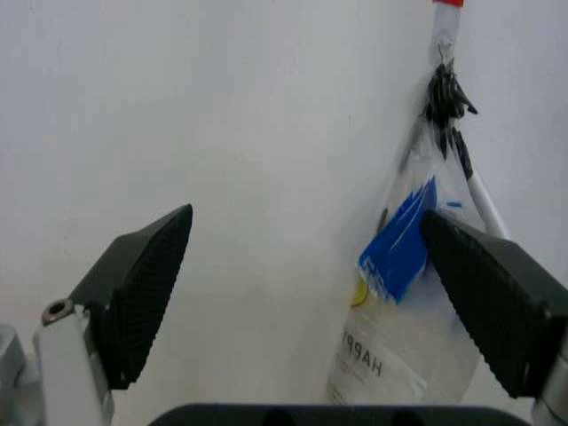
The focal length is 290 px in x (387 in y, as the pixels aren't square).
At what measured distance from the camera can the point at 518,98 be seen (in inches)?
17.75

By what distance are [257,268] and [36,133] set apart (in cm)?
26.5

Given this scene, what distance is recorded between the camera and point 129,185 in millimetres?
324

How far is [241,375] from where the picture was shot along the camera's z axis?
41.4cm

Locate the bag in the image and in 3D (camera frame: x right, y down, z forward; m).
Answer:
(399, 301), at (0.154, 0.083, 0.377)

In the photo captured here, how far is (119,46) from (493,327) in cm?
34.9

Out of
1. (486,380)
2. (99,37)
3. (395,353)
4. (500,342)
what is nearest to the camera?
(500,342)

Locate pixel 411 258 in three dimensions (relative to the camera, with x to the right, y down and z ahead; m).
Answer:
(0.161, 0.039, 0.357)

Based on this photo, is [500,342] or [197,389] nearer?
[500,342]

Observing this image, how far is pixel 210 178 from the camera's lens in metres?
0.347

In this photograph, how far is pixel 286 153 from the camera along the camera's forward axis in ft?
1.201

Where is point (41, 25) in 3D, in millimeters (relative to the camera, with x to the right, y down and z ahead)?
(-232, -139, 273)

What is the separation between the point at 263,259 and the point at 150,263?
29.7 cm

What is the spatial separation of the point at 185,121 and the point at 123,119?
6.3 cm

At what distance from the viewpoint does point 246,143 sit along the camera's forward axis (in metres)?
0.350

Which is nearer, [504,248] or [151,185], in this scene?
[504,248]

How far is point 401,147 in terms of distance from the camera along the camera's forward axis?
412 millimetres

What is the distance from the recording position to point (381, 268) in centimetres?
39.2
